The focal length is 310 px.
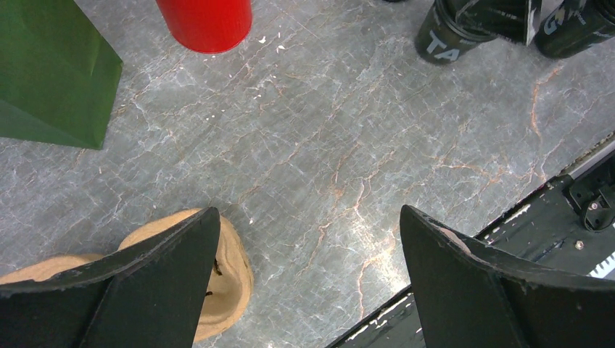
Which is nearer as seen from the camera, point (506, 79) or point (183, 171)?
point (183, 171)

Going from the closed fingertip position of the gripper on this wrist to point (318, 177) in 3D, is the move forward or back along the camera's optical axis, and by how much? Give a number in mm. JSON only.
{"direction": "forward", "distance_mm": 226}

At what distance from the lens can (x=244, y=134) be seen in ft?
1.223

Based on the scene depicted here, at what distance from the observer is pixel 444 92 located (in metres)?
0.419

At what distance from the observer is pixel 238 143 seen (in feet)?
1.213

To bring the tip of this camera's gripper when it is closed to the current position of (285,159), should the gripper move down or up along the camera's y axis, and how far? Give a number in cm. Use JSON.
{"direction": "up", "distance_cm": 3.7}

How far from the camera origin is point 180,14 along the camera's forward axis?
0.320 m

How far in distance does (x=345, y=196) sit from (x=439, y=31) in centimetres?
22.4

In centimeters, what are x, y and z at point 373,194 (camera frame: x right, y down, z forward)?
(7.3, 2.4, 38.0)

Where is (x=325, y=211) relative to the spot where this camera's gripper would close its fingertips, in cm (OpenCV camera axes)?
(1.8, 2.4, 21.9)

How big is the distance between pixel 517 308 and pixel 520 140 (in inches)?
17.21

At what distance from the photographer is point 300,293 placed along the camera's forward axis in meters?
0.348

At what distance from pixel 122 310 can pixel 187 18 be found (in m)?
0.328

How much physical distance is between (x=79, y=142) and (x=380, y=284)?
1.176ft

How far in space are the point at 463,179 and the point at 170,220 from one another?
0.344 meters

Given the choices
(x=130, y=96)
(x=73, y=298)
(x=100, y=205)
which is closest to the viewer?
(x=73, y=298)

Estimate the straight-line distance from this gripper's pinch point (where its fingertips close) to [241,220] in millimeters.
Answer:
222

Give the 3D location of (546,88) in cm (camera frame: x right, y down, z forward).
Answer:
(33.5, -12.4, 44.4)

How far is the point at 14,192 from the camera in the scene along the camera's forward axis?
0.329m

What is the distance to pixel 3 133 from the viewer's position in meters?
0.316

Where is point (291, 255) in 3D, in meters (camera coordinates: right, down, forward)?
(-0.024, 0.091, 0.354)

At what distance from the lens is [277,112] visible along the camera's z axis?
1.256ft

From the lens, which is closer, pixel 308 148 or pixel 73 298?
pixel 73 298

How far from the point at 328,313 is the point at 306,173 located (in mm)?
160

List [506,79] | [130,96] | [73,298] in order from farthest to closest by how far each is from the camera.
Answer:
[506,79] → [130,96] → [73,298]

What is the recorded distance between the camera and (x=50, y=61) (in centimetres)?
25.8

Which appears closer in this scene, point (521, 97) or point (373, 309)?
point (373, 309)
